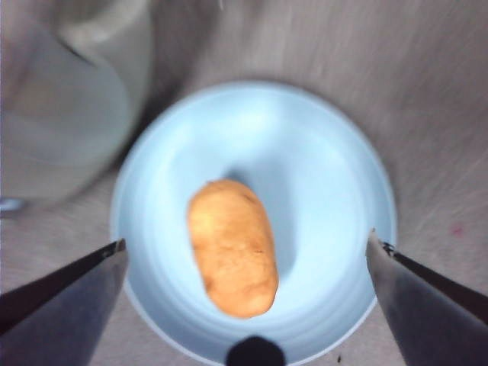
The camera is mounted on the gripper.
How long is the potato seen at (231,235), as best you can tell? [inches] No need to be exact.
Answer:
4in
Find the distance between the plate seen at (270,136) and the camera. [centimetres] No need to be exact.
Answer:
26cm
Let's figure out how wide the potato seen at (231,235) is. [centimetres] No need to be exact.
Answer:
5cm
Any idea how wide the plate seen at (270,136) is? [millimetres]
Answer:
202mm
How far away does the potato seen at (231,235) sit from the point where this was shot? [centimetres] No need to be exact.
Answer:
21cm
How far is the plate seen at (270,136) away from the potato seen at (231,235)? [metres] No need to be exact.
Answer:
0.09m
